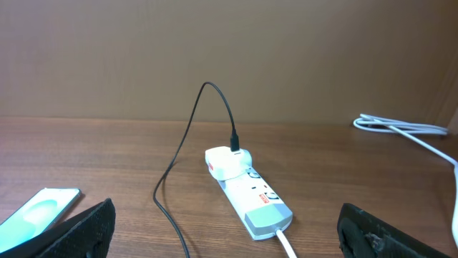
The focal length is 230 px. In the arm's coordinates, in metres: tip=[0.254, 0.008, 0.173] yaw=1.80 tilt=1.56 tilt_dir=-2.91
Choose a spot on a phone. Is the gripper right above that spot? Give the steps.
Phone: pixel (36, 217)
Going straight down, the gripper lands: below the picture
Offset right in the picture: about -0.272 m
Offset up in the picture: about 0.168 m
Picture right, in the arm's axes = (cos(yaw), sin(yaw)) = (cos(1.80), sin(1.80)) = (-0.227, 0.974)
Picture up, in the arm's axes = (-sin(yaw), cos(yaw)) = (-0.974, -0.227)
Move = offset right * picture right + offset up * picture up = -0.272 * (-0.227, 0.974) + 0.168 * (-0.974, -0.227) = (-0.102, -0.303) m
Goal = tip + move = (0.254, 0.008) + (-0.102, -0.303) = (0.152, -0.295) m
Distance to move = sqrt((-0.102)^2 + (-0.303)^2) = 0.320 m
Lined up (within 0.02 m)? 0.320 >= 0.02, so no
